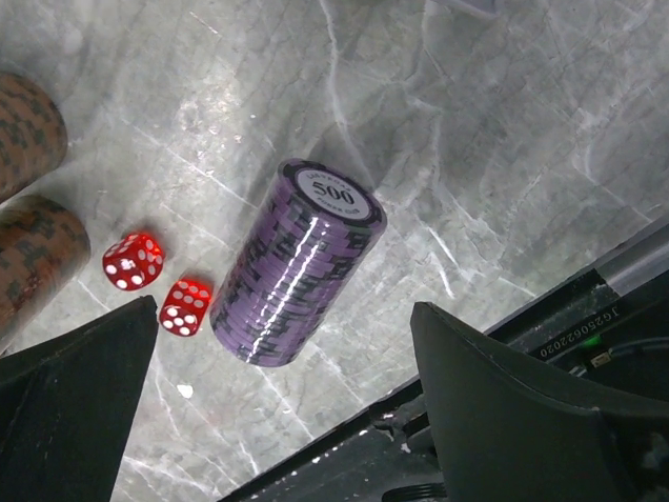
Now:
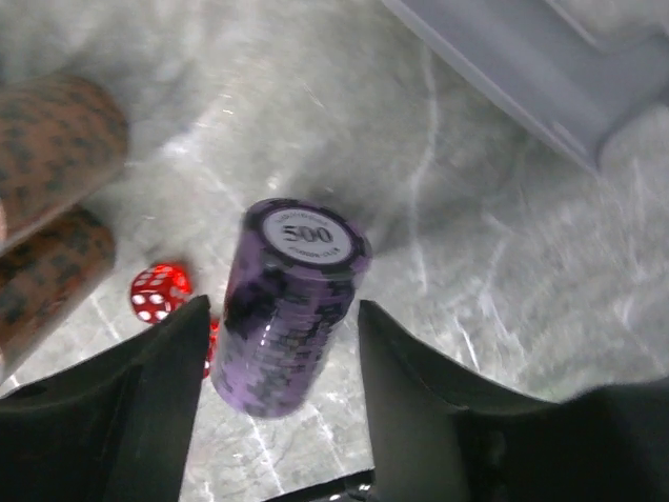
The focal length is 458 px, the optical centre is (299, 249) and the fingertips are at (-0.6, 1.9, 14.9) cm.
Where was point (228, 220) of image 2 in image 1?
[173, 173]
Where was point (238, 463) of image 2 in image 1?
[262, 417]
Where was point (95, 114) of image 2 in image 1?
[15, 98]
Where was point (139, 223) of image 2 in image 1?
[97, 199]
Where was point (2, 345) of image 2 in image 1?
out of view
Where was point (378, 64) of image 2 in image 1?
out of view
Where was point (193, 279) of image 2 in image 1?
[161, 241]
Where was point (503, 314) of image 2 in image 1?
[462, 200]
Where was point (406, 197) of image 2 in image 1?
[327, 102]
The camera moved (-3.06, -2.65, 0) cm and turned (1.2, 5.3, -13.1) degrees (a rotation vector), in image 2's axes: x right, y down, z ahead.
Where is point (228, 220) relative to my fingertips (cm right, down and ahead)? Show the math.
In image 1: (173, 173)
Lens distortion: small
Without the rotation = (173, 173) rotated by (-1.2, -5.3, 13.1) degrees = (147, 149)
Parallax in x = 147 - 228 = -81 px
Pixels from centre = 147 - 299 = -152 px
Depth = (focal length * move right - pixels from centre * move ahead) / parallax = (458 * (-3.06) - (-152) * 0) / (-81) = (-1401.48 - 0) / (-81) = -1401.48 / (-81) = 17.3 cm
Right of the camera = (x - centre x) * depth / focal length = (228 - 299) * 17.3 / 458 = -2.7 cm
Down from the camera = (y - centre y) * depth / focal length = (220 - 249) * 17.3 / 458 = -1.1 cm
Offset = (right, down, depth) - fingertips = (-2.7, -1.1, 17.3) - (-0.6, 1.9, 14.9) = (-2.1, -3.0, 2.4) cm
Would the fingertips close on that exact spot? no
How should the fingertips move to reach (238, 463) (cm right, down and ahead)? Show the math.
In image 1: (262, 417)
Lens distortion: small
Without the rotation = (262, 417) rotated by (-1.2, -5.3, 13.1) degrees = (179, 413)
Parallax in x = 179 - 238 = -59 px
Pixels from centre = 179 - 299 = -120 px
Depth = (focal length * move right - pixels from centre * move ahead) / parallax = (458 * (-3.06) - (-120) * 0) / (-59) = (-1401.48 - 0) / (-59) = -1401.48 / (-59) = 23.8 cm
Right of the camera = (x - centre x) * depth / focal length = (238 - 299) * 23.8 / 458 = -3.2 cm
Down from the camera = (y - centre y) * depth / focal length = (463 - 249) * 23.8 / 458 = 11.1 cm
Offset = (right, down, depth) - fingertips = (-3.2, 11.1, 23.8) - (-0.6, 1.9, 14.9) = (-2.6, 9.2, 8.9) cm
Would the fingertips close on that exact spot? no
